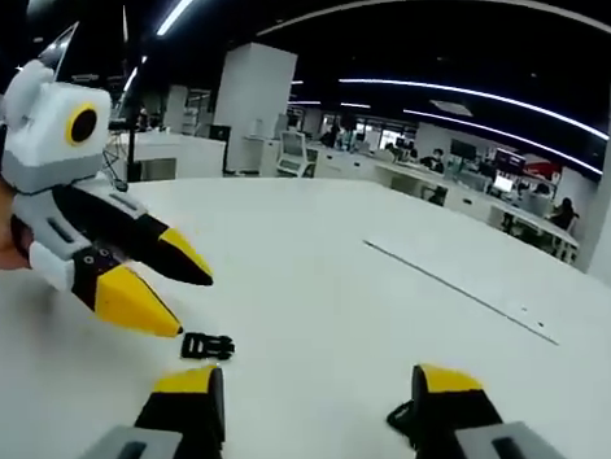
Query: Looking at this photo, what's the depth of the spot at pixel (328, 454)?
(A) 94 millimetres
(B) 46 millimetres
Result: A
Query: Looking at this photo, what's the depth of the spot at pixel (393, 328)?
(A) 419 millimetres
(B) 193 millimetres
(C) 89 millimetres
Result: B
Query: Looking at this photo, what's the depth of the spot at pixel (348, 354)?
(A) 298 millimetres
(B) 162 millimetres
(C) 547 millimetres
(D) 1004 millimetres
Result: B
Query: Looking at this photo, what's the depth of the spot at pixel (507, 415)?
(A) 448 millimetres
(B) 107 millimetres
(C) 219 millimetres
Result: B
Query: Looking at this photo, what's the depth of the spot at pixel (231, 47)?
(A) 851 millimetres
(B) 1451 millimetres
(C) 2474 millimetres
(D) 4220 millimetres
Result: D
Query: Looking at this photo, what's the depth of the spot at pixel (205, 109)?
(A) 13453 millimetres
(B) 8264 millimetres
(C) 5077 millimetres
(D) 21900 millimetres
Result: C
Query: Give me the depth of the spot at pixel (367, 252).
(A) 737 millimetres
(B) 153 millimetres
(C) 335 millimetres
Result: C
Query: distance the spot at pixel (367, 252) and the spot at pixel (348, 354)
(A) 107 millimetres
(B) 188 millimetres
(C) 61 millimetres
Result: B
